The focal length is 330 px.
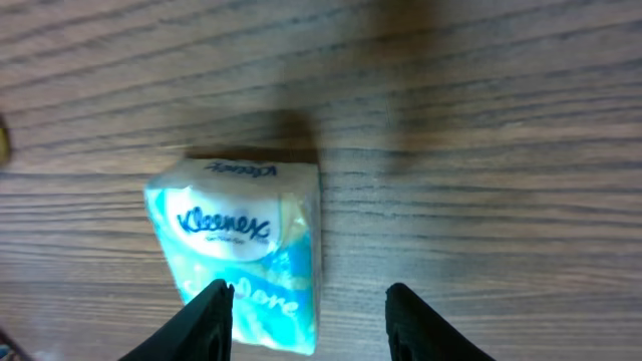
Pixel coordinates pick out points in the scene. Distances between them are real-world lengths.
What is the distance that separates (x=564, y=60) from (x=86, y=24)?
5.60 inches

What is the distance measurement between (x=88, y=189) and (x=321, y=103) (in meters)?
0.107

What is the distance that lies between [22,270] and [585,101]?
260mm

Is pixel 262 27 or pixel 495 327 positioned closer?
pixel 262 27

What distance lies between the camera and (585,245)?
11.7cm

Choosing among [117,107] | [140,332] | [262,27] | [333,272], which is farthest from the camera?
[140,332]

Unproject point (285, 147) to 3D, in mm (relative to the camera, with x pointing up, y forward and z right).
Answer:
(11, 114, -12)

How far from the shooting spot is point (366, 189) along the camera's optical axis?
118 millimetres

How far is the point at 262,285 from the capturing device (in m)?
0.109

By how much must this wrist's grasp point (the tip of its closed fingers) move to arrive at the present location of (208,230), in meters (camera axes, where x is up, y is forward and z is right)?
(0.019, 0.005, -0.034)

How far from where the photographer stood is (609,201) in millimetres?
107

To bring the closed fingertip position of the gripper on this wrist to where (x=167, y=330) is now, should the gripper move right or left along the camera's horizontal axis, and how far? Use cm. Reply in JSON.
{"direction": "left", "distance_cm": 3.0}

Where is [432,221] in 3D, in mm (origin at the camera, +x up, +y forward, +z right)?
(-16, 121, 43)

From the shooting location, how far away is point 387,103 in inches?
4.00

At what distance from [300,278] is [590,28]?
107 millimetres

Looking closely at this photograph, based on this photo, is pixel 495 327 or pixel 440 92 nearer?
pixel 440 92

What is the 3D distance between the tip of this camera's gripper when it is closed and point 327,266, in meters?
0.046

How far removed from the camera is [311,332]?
121 mm

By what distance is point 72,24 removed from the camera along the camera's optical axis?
0.337ft

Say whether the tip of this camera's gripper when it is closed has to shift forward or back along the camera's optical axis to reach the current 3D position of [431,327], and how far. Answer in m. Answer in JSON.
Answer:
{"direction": "back", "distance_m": 0.028}

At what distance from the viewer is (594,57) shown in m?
0.087

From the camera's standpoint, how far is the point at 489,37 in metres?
0.088

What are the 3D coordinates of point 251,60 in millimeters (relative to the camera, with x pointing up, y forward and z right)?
(37, 101, -21)

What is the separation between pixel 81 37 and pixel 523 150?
146mm

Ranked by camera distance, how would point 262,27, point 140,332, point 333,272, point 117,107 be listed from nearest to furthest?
point 262,27
point 117,107
point 333,272
point 140,332

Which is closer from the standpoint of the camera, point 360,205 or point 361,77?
point 361,77
